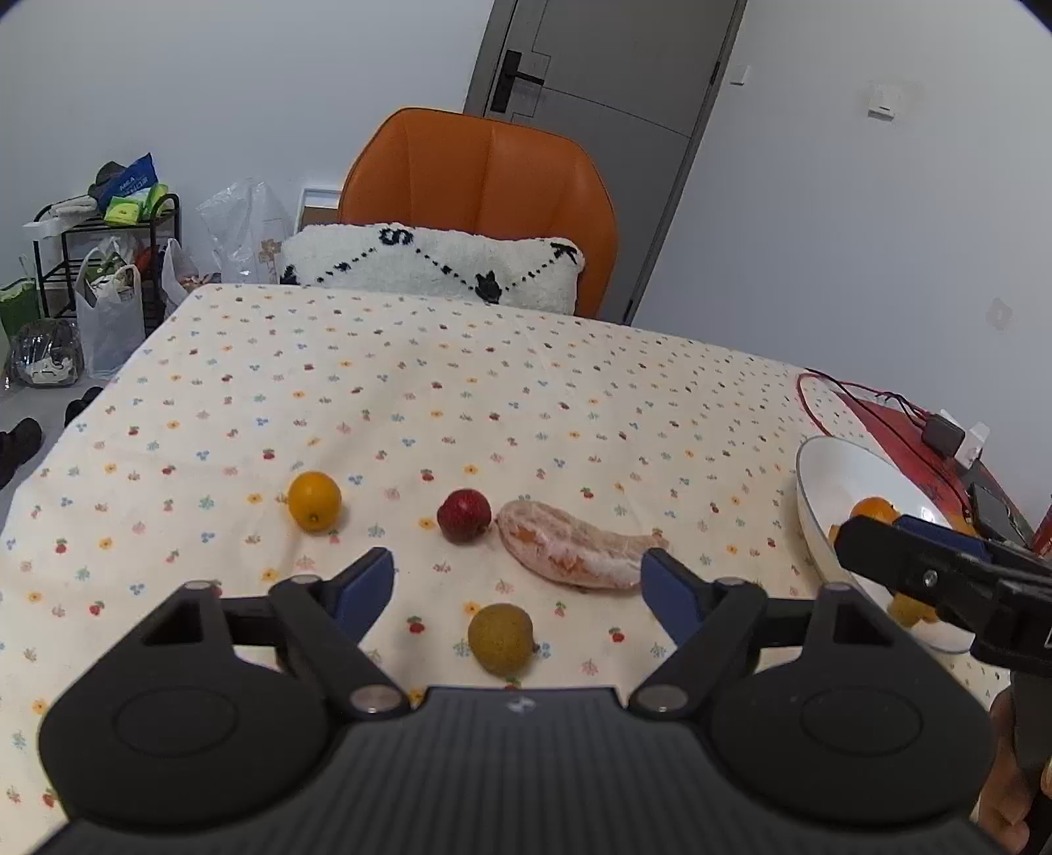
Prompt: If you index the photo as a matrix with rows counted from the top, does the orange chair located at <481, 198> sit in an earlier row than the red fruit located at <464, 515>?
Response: yes

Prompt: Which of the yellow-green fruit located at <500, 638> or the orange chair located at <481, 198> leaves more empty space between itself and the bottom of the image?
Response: the orange chair

